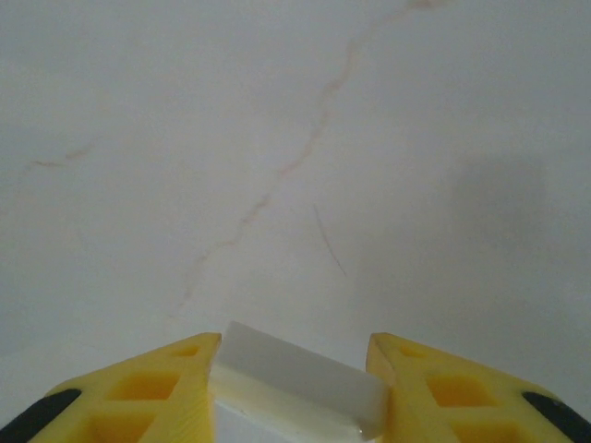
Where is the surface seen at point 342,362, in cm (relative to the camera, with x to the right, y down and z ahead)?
(2.0, 5.8, 14.9)

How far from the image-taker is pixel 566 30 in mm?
108

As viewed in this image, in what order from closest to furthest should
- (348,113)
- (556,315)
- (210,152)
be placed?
1. (556,315)
2. (348,113)
3. (210,152)

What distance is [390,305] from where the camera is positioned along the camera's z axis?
0.453 ft

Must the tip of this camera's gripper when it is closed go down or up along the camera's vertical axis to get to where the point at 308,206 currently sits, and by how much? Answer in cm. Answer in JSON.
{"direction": "up", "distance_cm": 4.0}

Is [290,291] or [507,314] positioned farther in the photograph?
[290,291]

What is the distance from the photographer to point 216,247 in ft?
0.57

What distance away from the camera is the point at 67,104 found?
0.22m

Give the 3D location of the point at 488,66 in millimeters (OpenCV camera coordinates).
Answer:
(63, -51, 117)

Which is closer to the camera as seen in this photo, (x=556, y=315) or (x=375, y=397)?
(x=375, y=397)

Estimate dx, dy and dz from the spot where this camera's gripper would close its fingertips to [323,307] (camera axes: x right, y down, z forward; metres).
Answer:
(0.011, 0.002, 0.057)

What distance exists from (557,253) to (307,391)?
0.09 m

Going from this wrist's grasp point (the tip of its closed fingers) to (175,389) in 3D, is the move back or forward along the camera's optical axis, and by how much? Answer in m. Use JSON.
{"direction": "back", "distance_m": 0.030}

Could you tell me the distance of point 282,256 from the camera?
158 millimetres

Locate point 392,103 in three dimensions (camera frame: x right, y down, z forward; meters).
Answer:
(0.036, -0.043, 0.132)

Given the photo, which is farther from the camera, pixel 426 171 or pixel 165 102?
pixel 165 102

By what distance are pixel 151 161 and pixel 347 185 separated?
0.11 m

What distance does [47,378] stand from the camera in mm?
253

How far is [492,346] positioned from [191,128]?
0.16 meters

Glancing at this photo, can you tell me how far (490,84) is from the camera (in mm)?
118

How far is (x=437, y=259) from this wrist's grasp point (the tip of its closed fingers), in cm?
6.4

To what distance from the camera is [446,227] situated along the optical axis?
0.417 feet

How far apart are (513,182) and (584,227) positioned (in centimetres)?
2.4

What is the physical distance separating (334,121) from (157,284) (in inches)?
5.01

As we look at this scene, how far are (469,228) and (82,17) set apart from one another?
0.23 metres

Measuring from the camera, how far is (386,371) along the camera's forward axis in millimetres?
76

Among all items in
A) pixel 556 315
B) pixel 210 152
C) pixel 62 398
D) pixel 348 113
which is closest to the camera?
pixel 62 398
